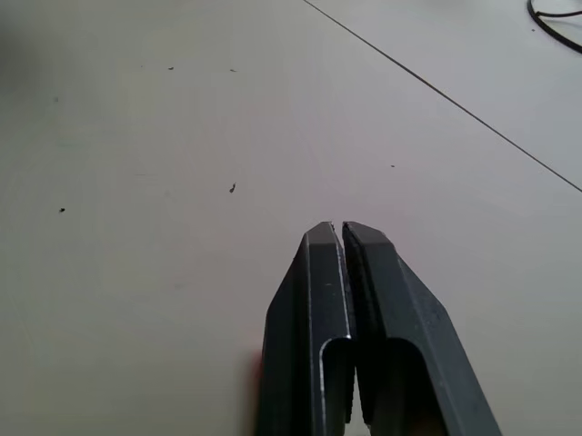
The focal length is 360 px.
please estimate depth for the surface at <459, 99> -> approximately 23.1 cm
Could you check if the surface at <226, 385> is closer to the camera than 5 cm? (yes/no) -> no
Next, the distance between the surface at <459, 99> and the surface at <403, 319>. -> approximately 21.5 cm
